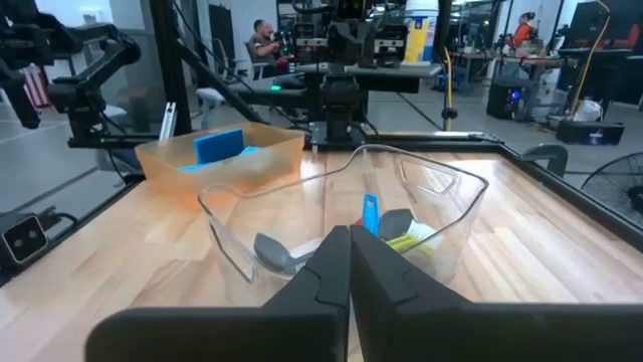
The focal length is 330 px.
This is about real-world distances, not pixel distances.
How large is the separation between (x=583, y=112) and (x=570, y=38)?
1.033m

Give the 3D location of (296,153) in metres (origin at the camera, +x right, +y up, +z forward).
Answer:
(-0.041, 0.057, 0.620)

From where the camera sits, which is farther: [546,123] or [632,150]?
[546,123]

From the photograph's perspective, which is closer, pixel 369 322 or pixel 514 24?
pixel 369 322

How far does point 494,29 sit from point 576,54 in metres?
1.441

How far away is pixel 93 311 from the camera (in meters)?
0.307

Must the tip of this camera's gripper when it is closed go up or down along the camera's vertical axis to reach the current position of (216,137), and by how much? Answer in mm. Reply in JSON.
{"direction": "up", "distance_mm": 108}

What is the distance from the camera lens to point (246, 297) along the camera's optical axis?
32.4 centimetres

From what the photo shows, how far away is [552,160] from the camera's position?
63.8cm

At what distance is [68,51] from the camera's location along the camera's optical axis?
68.4 cm

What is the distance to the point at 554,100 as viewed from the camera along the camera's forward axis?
4.463m

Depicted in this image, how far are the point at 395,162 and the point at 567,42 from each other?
482.9 cm

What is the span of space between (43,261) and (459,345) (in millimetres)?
482

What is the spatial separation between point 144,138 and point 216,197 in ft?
1.359

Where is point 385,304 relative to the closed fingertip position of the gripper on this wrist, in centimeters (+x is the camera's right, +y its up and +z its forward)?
(0.3, -0.6, -4.3)

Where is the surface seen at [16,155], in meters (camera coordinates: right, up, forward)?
(-2.951, 0.272, 3.158)

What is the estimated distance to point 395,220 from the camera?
0.389 metres

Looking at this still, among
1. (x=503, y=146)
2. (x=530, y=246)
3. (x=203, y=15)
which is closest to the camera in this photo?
(x=530, y=246)

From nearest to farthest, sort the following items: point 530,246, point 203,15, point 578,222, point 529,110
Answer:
point 530,246, point 578,222, point 529,110, point 203,15

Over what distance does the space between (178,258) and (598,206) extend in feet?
1.888

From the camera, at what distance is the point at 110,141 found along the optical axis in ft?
2.567

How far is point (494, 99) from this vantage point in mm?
4818

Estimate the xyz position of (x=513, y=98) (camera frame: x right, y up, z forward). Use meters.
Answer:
(2.761, 1.203, 4.572)

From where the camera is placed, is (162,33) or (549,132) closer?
(162,33)

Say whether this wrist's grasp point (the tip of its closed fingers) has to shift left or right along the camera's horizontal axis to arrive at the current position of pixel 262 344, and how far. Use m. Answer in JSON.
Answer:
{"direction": "left", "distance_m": 0.017}

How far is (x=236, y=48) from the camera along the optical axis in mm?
5495

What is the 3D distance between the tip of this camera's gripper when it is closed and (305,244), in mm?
303
